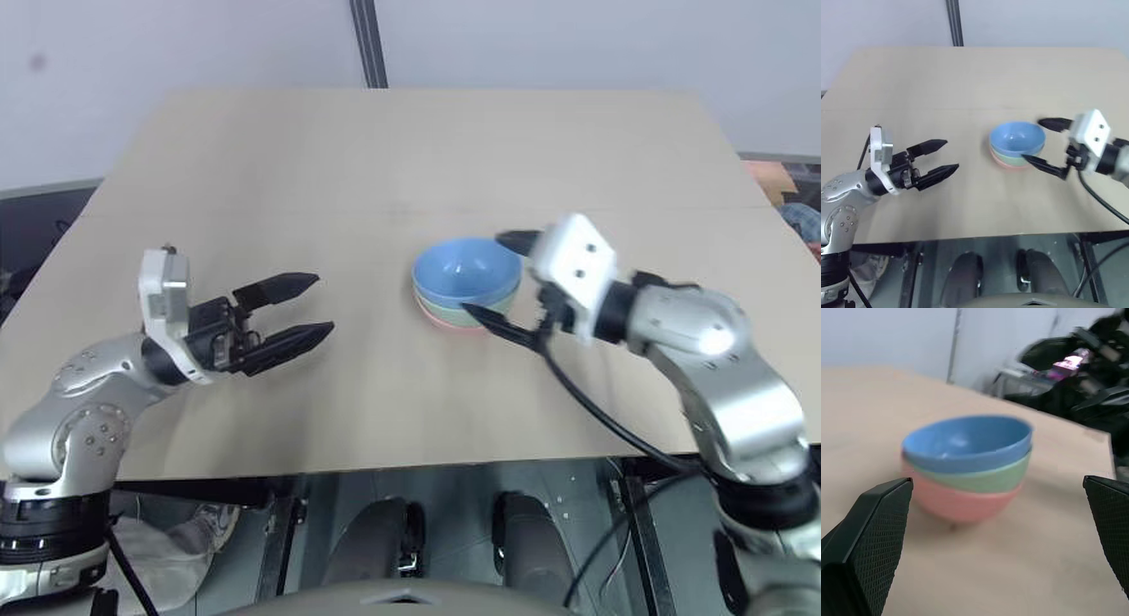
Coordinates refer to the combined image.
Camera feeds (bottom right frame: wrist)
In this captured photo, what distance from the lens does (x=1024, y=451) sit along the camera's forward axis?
0.24 meters

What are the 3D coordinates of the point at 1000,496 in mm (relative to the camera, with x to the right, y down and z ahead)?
(24, 33, 237)

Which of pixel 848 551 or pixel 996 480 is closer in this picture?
pixel 848 551

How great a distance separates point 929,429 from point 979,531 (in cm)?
13.1

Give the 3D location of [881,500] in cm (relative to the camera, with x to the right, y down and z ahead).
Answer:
(-2.7, 1.1, 7.3)

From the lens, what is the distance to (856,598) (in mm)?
61

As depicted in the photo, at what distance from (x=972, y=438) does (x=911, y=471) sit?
0.11 m

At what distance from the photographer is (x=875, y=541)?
67mm

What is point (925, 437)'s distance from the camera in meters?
0.29

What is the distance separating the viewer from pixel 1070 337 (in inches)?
10.23

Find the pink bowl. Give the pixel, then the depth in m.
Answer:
(957, 500), 0.225 m

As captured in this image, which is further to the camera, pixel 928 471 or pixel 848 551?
pixel 928 471

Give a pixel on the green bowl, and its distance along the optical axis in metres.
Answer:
(988, 477), 0.220 metres

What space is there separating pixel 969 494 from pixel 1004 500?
0.129ft

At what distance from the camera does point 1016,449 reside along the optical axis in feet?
0.75

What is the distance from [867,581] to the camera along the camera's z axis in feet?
0.20

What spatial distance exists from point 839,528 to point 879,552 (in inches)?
0.51

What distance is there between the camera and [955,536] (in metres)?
0.26

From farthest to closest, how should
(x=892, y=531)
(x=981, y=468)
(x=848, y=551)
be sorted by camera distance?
(x=981, y=468) → (x=892, y=531) → (x=848, y=551)
